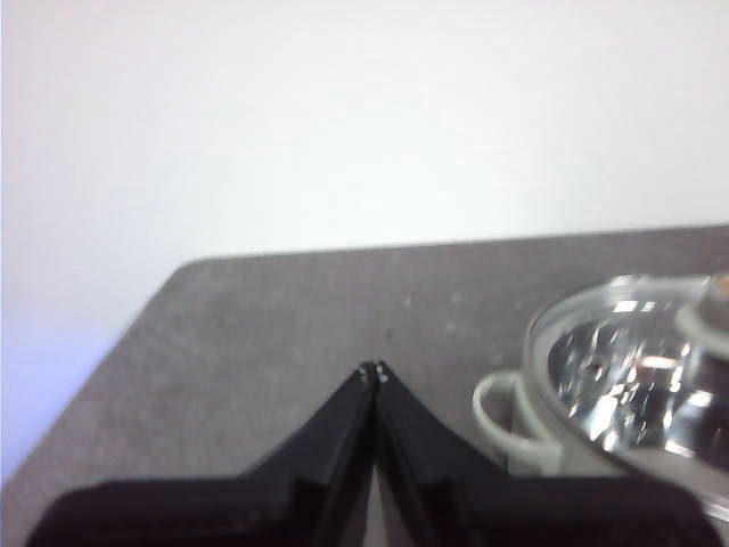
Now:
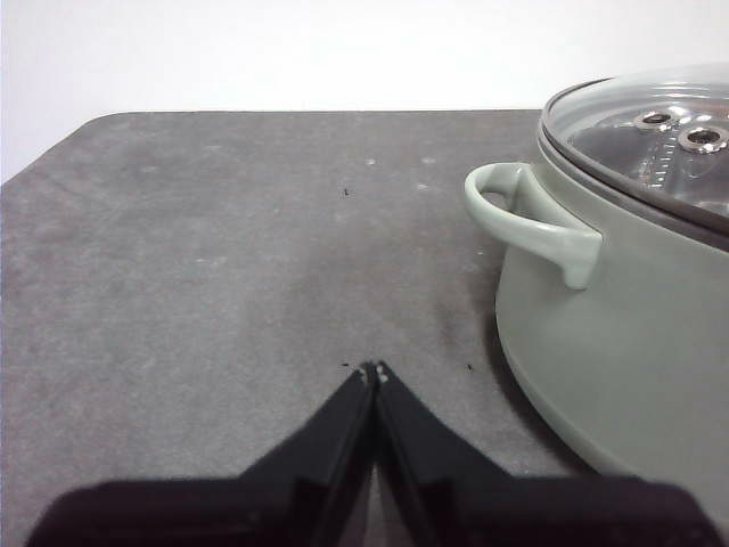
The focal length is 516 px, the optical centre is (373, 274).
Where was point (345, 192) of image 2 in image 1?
[388, 334]
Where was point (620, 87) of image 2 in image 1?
[588, 297]
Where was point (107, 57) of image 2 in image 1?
[192, 217]
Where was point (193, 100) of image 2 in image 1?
[259, 245]
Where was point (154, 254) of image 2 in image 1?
[243, 406]
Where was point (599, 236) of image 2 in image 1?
[560, 447]
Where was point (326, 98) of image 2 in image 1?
[368, 237]
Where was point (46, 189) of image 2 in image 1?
[153, 343]
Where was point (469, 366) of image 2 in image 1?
hidden
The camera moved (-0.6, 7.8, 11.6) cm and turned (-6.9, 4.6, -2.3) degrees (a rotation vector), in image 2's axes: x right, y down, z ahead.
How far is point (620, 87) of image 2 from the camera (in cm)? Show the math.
Same point in image 1: (588, 297)
Lens distortion: small
With the camera's turn undone = (588, 297) rotated by (6.9, -4.6, 2.3) degrees = (541, 243)
Parallax in y = 243 - 87 = 156 px
Pixels from centre = 243 - 274 = -31 px
Depth = (focal length * move down - pixels from centre * move ahead) / parallax = (516 * 7.8 - (-31) * 11.6) / 156 = (4024.8 - (-359.6)) / 156 = 4384.4 / 156 = 28.1 cm
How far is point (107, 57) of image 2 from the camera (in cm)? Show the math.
Same point in image 1: (192, 217)
Lens distortion: small
With the camera's turn undone = (192, 217) rotated by (6.9, -4.6, 2.3) degrees = (143, 141)
Parallax in y = 141 - 57 = 84 px
Pixels from centre = 141 - 274 = -133 px
Depth = (focal length * move down - pixels from centre * move ahead) / parallax = (516 * 7.8 - (-133) * 11.6) / 84 = (4024.8 - (-1542.8)) / 84 = 5567.6 / 84 = 66.3 cm
